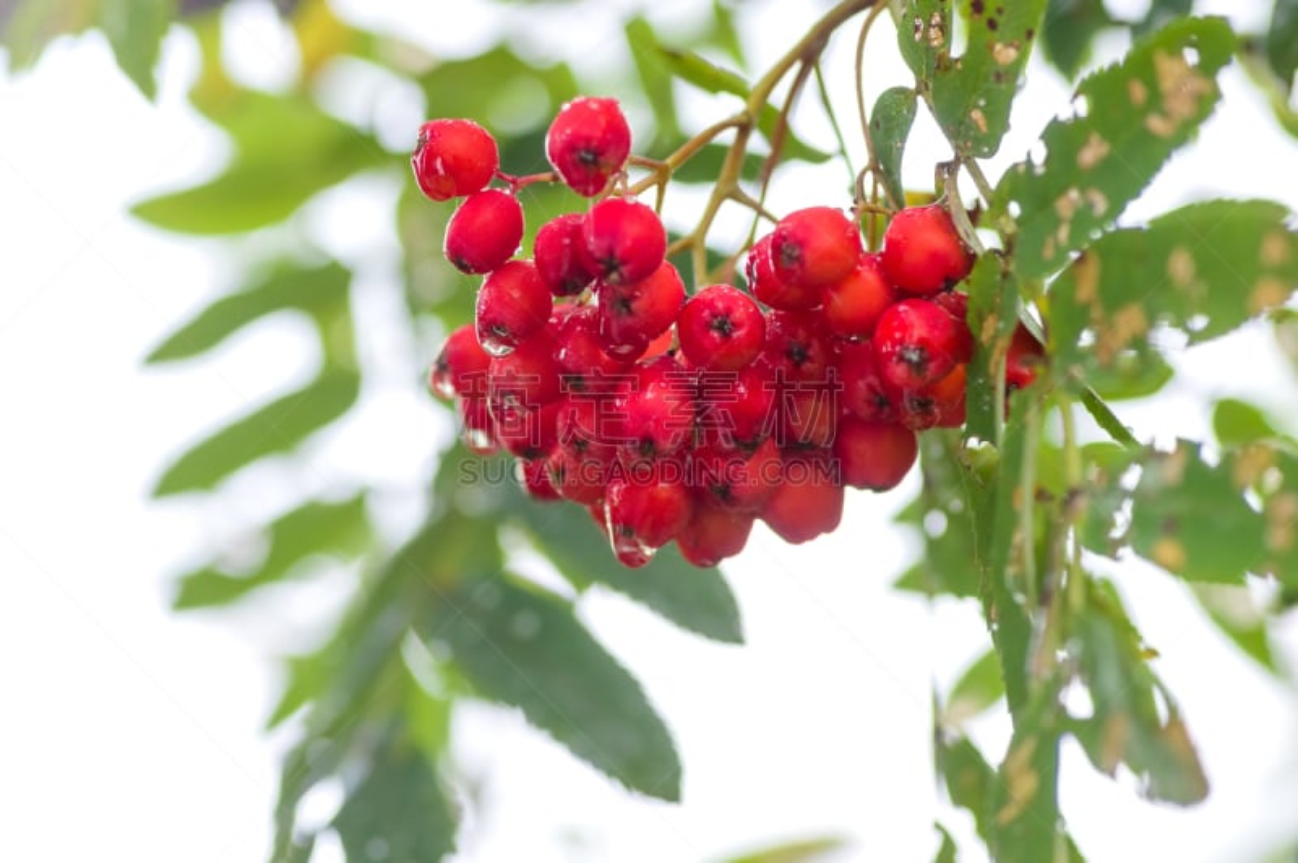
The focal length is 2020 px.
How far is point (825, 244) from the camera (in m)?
0.188
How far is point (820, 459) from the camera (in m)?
0.203
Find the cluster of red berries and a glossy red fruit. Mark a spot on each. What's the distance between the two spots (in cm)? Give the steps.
Cluster of red berries: pixel (700, 356), depth ≈ 19.3 cm
Glossy red fruit: pixel (659, 411), depth ≈ 19.3 cm
Offset across the image ≈ 0.7 cm
Depth offset = 19.3 - 19.3 = 0.0 cm
Total distance = √(offset across the image² + depth offset²) = √(0.7² + 0.0²) = 0.7 cm
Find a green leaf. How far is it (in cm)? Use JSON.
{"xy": [1112, 141], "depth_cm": 18.0}
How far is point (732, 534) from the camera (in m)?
0.207
